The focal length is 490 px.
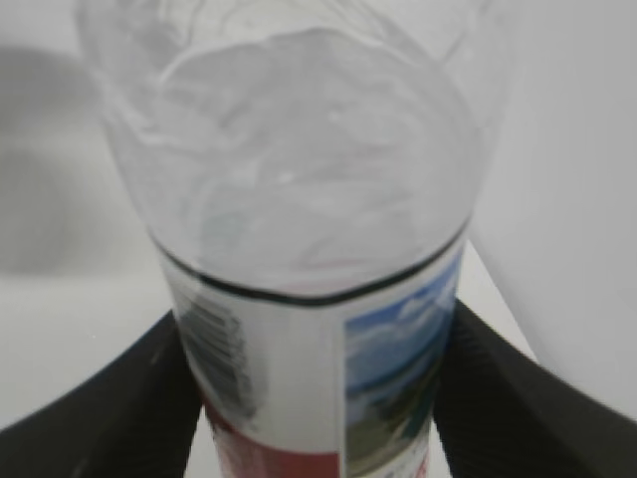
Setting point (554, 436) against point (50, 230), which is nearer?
point (554, 436)

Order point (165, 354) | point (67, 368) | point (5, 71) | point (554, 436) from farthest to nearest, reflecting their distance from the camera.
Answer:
point (5, 71), point (67, 368), point (165, 354), point (554, 436)

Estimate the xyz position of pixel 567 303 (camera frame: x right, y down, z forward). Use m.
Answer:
(0.160, 0.053, 0.319)

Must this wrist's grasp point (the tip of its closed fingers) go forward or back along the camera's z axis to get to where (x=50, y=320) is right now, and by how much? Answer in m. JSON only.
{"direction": "forward", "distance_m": 0.079}

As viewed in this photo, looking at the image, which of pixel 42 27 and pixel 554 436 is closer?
pixel 554 436

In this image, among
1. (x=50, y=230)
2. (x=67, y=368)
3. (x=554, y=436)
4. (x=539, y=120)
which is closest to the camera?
(x=554, y=436)

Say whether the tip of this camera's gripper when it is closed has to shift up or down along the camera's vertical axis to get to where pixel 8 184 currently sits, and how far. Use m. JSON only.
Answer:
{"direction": "up", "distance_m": 0.042}

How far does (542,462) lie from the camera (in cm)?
6.3

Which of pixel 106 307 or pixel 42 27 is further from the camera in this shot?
pixel 42 27

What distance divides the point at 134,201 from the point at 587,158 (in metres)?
0.272

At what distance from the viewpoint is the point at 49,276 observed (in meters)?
0.211

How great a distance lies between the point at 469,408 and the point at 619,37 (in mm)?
291

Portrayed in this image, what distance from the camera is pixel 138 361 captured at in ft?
0.282

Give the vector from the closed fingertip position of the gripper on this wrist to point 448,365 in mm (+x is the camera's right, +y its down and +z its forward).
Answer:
(27, 4, -20)

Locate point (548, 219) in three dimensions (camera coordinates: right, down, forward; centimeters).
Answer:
(15.3, -0.1, 33.0)

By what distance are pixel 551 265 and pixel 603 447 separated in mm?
292

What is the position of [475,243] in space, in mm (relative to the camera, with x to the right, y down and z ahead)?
(119, 17, 377)

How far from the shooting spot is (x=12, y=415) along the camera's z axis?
0.568 feet

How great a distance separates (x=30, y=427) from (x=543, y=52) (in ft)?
1.165

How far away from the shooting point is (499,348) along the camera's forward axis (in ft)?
0.296

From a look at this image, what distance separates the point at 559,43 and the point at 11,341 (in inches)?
13.63

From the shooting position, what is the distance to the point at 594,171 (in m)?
0.306

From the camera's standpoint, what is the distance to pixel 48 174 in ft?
0.799

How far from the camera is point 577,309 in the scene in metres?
0.314

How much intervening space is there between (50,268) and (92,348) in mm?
41

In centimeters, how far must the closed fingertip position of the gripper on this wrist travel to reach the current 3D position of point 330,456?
4.3

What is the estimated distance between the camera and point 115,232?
9.49 inches
